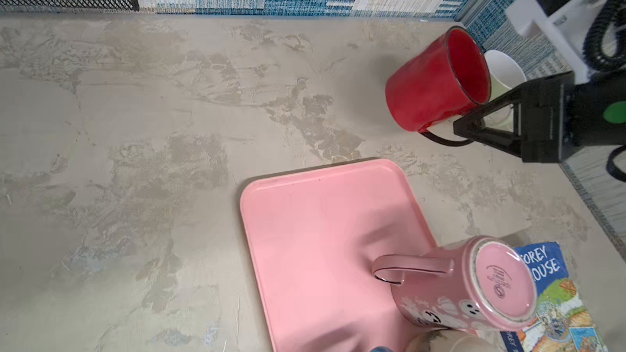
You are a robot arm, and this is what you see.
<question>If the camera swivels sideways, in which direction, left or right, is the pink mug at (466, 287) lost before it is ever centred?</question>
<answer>left</answer>
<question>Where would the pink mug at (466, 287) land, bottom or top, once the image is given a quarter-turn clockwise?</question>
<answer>bottom</answer>
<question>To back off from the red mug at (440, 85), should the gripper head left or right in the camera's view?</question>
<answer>left</answer>
